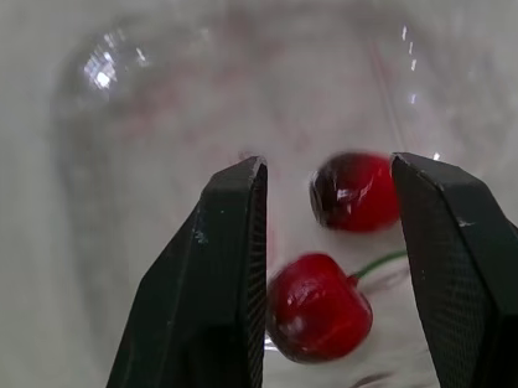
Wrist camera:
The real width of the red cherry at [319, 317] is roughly 1.1 inches.
